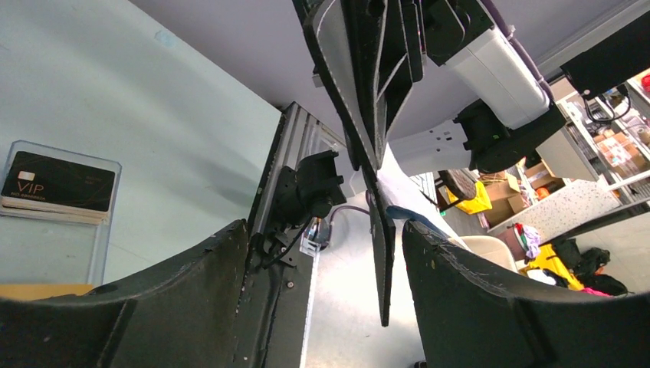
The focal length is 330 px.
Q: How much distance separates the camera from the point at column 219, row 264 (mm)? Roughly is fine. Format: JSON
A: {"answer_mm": 110}
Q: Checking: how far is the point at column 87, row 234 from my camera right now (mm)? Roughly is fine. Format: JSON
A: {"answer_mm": 378}
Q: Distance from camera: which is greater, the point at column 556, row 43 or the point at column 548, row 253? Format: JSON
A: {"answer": "point at column 548, row 253"}
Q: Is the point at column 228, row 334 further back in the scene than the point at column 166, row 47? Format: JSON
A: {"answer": false}
